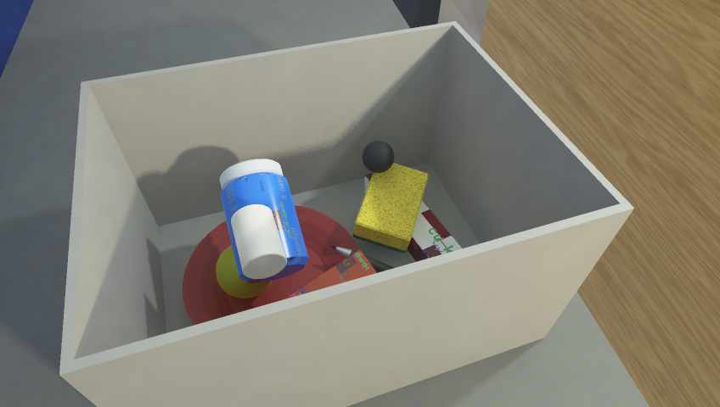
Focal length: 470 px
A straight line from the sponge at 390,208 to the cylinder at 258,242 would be 211 millimetres long.
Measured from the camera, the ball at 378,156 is 560 millimetres away.
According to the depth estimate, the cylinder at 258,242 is 396 millimetres from the camera.
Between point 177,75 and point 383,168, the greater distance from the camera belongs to point 383,168.
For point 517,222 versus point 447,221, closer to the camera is point 517,222.
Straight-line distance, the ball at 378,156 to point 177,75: 233 millimetres.
